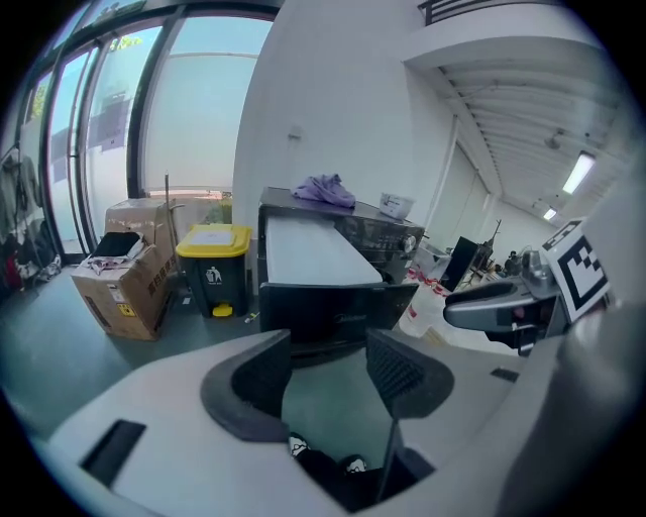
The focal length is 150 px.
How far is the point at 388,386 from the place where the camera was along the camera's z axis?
0.212ft

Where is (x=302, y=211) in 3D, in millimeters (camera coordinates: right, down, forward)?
(-56, -108, 357)

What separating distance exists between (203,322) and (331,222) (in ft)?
3.424

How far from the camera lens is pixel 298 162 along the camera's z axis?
3.179 feet

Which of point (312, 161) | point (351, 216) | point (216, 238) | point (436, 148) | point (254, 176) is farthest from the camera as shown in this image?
point (436, 148)

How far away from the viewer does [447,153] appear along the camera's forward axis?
1.475 meters

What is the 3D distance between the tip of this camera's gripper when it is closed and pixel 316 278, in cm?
5.7

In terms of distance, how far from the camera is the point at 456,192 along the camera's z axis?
85.27 inches

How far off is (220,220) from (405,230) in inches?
55.51

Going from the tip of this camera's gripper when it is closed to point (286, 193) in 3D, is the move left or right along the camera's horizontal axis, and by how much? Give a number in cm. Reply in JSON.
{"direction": "left", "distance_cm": 16.3}

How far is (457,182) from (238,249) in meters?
3.374

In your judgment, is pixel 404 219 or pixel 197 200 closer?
pixel 404 219

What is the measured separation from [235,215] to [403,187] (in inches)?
63.46

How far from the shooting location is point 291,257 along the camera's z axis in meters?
0.201

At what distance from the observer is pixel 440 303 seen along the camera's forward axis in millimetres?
993

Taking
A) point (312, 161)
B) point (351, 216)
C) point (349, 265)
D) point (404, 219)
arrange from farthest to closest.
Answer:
1. point (312, 161)
2. point (404, 219)
3. point (351, 216)
4. point (349, 265)

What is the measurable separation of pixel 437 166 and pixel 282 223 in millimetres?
2219

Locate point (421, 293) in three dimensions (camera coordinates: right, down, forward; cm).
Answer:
(79.2, 30.8, 111.6)

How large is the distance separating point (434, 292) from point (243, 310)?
1.451m

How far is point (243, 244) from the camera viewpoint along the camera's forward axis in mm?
739

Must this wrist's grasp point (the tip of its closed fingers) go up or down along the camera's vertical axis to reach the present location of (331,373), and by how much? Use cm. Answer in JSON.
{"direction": "down", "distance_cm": 63.4}

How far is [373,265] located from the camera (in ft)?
1.602

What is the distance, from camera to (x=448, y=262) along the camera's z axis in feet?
5.528

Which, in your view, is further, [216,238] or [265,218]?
[216,238]

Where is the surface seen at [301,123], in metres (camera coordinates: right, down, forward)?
(-0.166, -0.909, 0.839)

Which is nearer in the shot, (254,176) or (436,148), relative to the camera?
(254,176)

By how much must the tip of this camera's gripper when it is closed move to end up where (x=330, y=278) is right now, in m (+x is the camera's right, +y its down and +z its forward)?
(-0.003, -0.030, 0.047)
